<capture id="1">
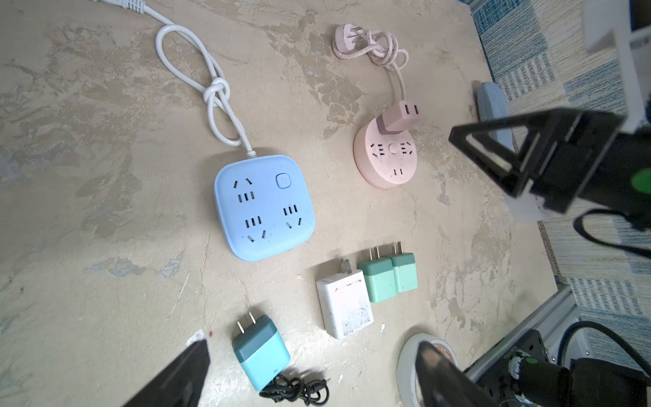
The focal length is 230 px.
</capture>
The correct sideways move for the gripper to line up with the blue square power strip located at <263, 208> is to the left.
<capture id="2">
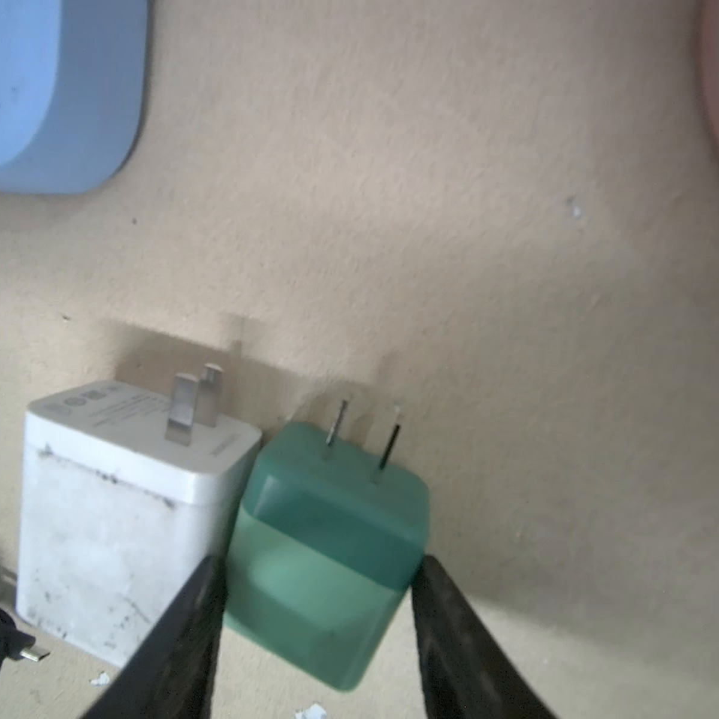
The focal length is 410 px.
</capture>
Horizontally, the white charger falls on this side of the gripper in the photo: left
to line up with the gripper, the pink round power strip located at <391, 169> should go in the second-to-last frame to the left.
